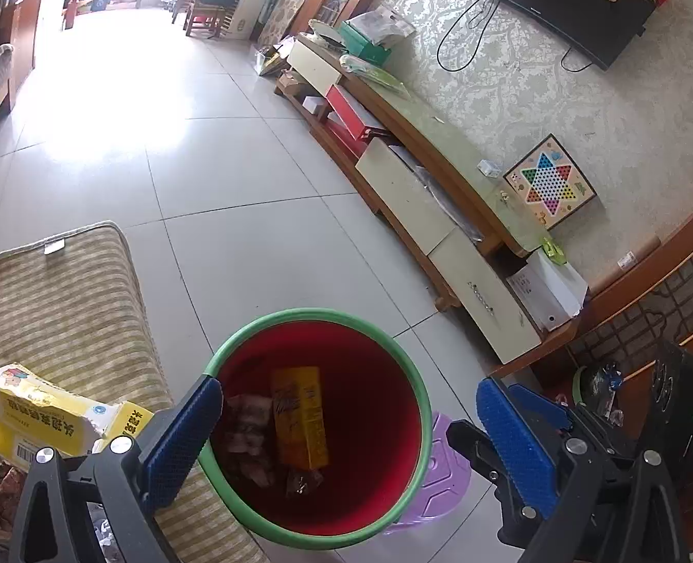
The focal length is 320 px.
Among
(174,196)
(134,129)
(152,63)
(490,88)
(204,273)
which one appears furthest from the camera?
(152,63)

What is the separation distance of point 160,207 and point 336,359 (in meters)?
0.79

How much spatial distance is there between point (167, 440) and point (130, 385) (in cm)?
17.8

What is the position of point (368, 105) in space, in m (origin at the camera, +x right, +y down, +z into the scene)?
(0.089, -0.718, 1.144)

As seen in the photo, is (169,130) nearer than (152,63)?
Yes

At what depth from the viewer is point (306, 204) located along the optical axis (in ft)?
3.73

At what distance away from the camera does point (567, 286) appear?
2.752ft

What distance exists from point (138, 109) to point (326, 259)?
1.12 metres

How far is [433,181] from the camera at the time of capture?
106.7cm

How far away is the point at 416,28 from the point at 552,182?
3.503 ft

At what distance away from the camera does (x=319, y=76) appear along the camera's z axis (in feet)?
4.19

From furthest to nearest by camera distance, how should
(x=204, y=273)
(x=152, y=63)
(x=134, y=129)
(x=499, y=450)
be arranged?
(x=152, y=63) > (x=134, y=129) > (x=204, y=273) > (x=499, y=450)

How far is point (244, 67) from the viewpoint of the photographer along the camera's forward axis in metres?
1.72

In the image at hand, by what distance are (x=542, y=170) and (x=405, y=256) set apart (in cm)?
68.2

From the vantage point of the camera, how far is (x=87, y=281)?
21.7cm

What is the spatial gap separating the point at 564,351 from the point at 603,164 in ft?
2.59

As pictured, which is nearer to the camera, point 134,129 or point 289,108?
point 134,129

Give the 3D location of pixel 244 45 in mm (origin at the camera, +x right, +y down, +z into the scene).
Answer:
(-868, -2011, 2026)

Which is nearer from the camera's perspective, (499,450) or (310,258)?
(499,450)

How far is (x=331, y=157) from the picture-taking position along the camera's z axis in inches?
54.98

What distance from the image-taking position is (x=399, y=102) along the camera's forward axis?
1.12m

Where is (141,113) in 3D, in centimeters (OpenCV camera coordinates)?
(-90.6, -74.8, 103.6)

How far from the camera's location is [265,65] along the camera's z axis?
65.85 inches
